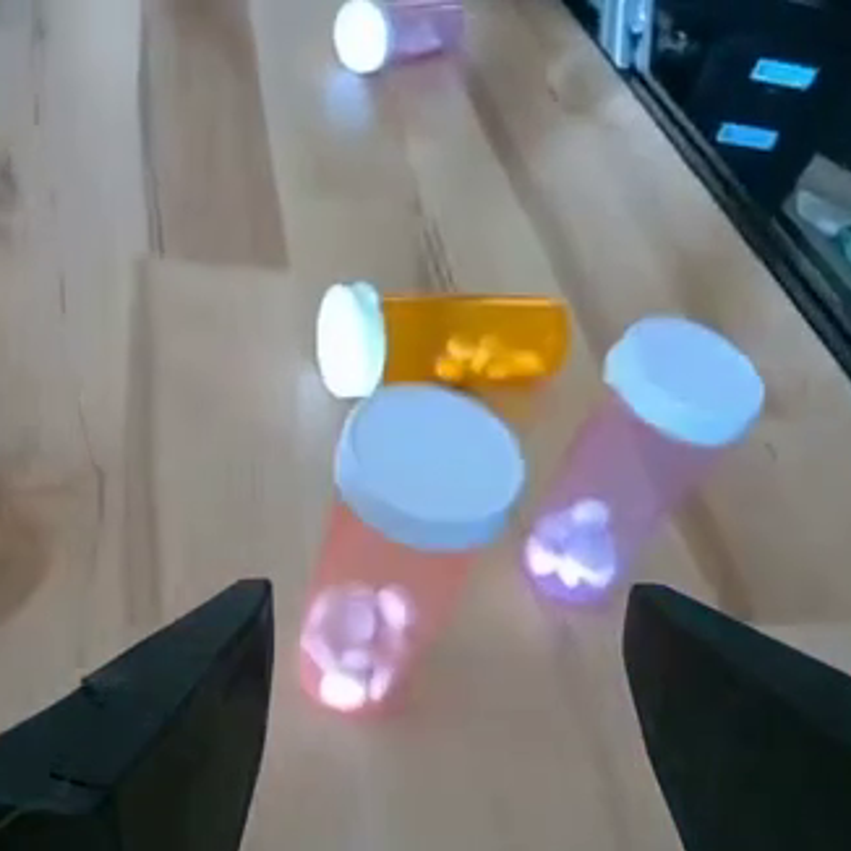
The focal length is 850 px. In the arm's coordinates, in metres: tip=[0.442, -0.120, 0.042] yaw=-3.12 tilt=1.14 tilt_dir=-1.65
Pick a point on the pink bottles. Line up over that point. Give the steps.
Pink bottles: at (424, 523)
Going straight down, the gripper lands at: (375, 809)
Gap right in the image ≈ -0.008 m, ignoring height (the point only appears right of the landing spot because of the viewpoint)
Gap up in the image ≈ 0.010 m
Image right, in the arm's axes = (cos(yaw), sin(yaw)) = (cos(-3.12), sin(-3.12)) = (-1.000, -0.022)
Image up, in the arm's axes = (-sin(yaw), cos(yaw)) = (0.022, -1.000)
Move = gap right * image right + gap up * image up = -0.008 * (-1.000, -0.022) + 0.010 * (0.022, -1.000) = (0.008, -0.010) m
Goal = tip + move = (0.442, -0.120) + (0.008, -0.010) = (0.450, -0.130) m
Distance to move = sqrt(0.008^2 + (-0.010)^2) = 0.013 m
Lined up to begin with (within 0.02 m)? 0.013 < 0.02, so yes
